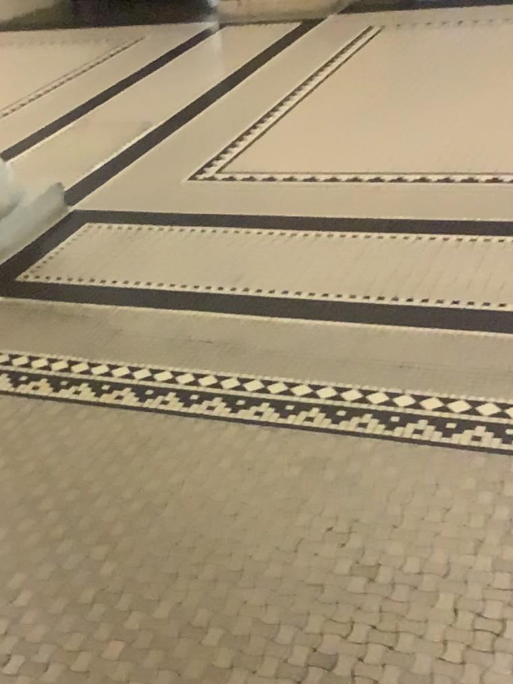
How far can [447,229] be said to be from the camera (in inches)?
131

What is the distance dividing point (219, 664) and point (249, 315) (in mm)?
1324

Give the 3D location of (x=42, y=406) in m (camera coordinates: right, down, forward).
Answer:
(-0.53, 0.16, 2.64)

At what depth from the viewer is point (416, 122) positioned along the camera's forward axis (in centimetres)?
428

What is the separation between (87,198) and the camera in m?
3.88

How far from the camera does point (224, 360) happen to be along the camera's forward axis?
2746 mm

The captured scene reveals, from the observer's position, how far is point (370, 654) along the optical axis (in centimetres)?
177

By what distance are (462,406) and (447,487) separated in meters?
0.32

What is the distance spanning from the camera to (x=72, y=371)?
2.78 metres

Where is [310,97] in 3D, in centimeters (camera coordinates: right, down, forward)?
(23, -107, 477)

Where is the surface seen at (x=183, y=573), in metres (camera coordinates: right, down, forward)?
(-0.14, 0.43, 2.00)

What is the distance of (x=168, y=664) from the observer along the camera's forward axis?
1.80 meters

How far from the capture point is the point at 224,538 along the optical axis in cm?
209

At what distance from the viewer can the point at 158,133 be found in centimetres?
452
